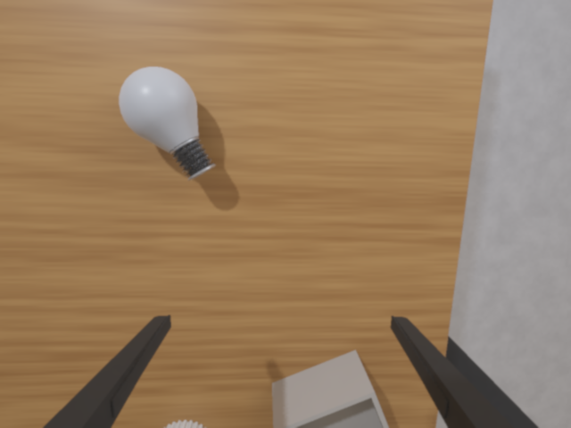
How far back from the lens is the bulb at (165, 116)?
roughly 0.144 meters

The point at (238, 412) further away than the point at (92, 157)? Reply YES or NO.
YES

How far away from the viewer does the point at (414, 152) sit?
roughly 0.188 meters

Need depth of the point at (274, 100) from the camera.
roughly 0.177 meters

Work out how far the point at (77, 160) is from the camera's viewpoint.
roughly 0.177 meters

